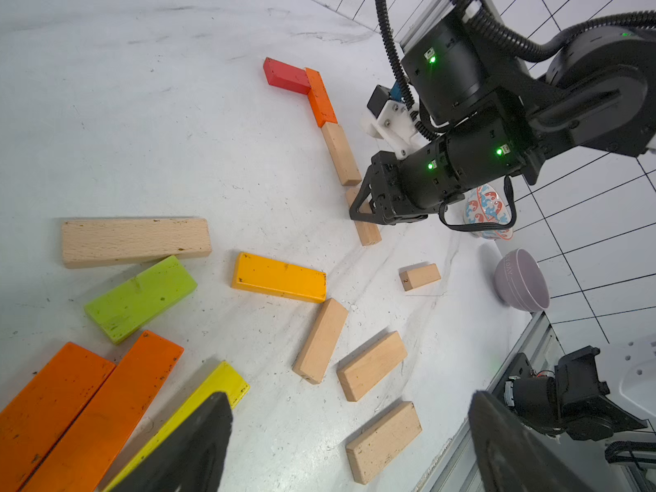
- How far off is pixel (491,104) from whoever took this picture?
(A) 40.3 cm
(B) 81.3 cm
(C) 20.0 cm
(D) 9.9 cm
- C
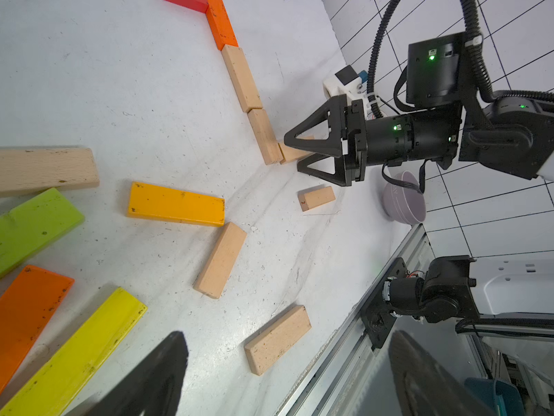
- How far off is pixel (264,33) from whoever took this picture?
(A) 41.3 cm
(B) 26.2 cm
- A
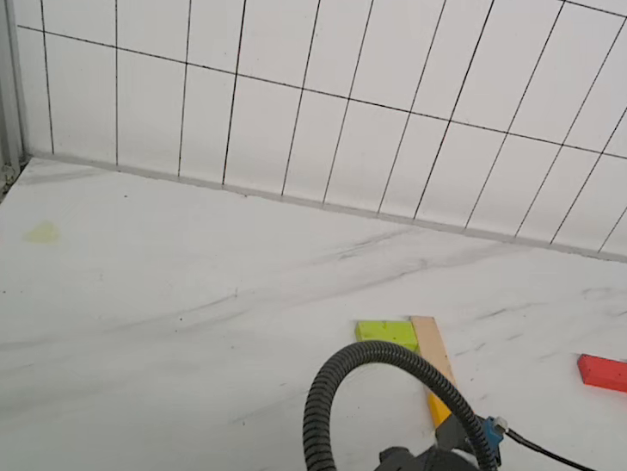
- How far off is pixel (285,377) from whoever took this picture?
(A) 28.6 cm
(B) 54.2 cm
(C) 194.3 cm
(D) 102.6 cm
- B
